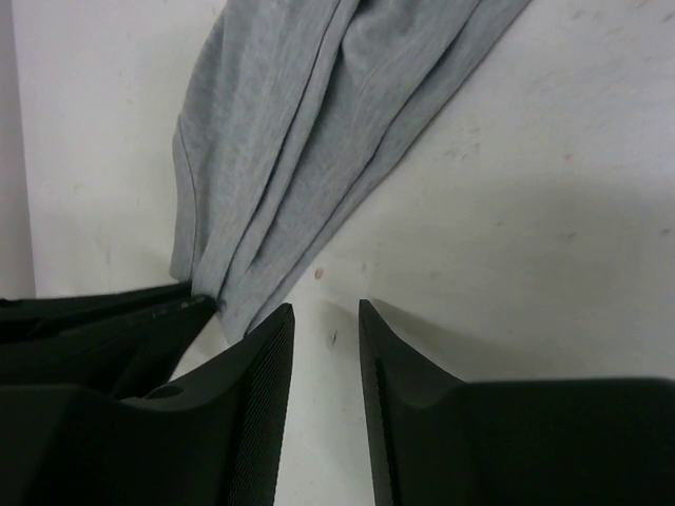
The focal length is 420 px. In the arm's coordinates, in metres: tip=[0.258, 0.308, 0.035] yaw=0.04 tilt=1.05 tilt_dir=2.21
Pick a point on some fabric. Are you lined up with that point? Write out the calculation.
Fabric: at (312, 94)
Going straight down, the gripper lands at: (350, 305)
Error right in the picture ≈ -0.010 m
Error up in the picture ≈ 0.079 m
Picture right, in the arm's axes = (cos(yaw), sin(yaw)) = (cos(0.04), sin(0.04)) = (0.999, 0.040)
Picture up, in the arm's axes = (-sin(yaw), cos(yaw)) = (-0.040, 0.999)
Move = error right × picture right + error up × picture up = -0.010 × (0.999, 0.040) + 0.079 × (-0.040, 0.999) = (-0.013, 0.079) m
Target = tip + move = (0.258, 0.308) + (-0.013, 0.079) = (0.245, 0.387) m
Distance to move = √((-0.013)² + 0.079²) = 0.080 m
Lined up (within 0.02 m)? 0.080 ≥ 0.02, so no
